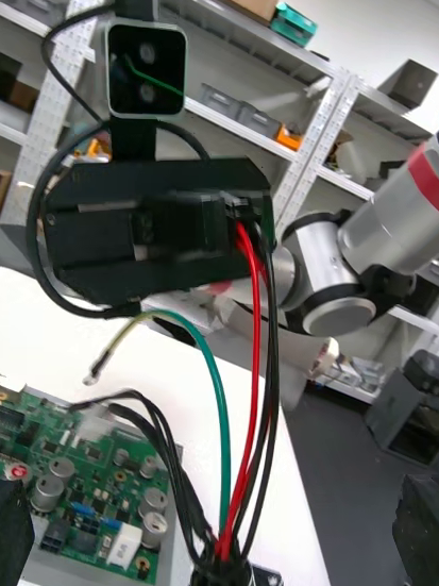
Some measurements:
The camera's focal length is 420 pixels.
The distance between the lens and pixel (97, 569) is 25cm.
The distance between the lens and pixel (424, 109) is 264cm.
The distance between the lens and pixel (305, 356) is 186cm.
